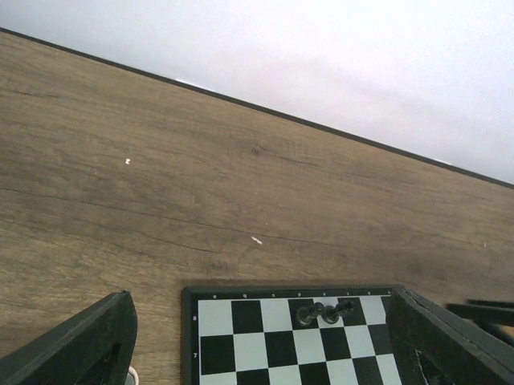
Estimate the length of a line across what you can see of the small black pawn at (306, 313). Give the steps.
Physical size ≈ 3.0 cm
Edges: (298, 321), (320, 302)
Size in the image = sqrt((320 - 298)^2 + (321 - 302)^2) = 29 px
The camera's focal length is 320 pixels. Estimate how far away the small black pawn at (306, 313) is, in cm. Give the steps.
Depth = focal length * physical size / size in the image = 320 * 3.0 / 29 = 33.1 cm
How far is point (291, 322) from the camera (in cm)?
32.4
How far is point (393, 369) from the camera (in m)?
0.335
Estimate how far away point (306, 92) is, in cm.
53.0
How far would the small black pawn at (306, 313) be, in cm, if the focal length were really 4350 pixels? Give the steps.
Depth = focal length * physical size / size in the image = 4350 * 3.0 / 29 = 450.0 cm
